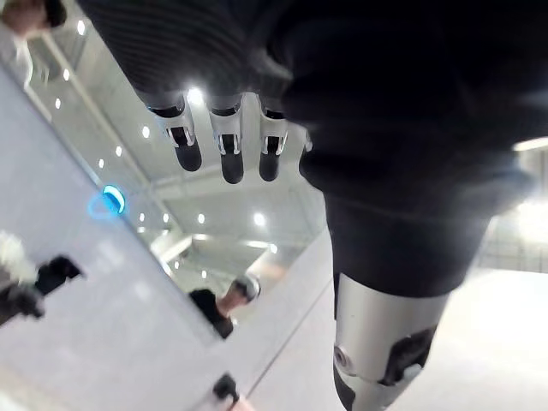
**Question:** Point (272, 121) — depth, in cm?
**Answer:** 14.6 cm

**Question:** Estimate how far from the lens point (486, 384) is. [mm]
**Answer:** 819 mm

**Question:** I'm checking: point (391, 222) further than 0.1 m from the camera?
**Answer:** No

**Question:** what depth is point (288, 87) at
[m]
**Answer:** 0.061 m

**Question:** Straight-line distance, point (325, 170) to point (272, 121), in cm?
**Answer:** 9.4 cm

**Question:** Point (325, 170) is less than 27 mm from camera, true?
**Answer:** No

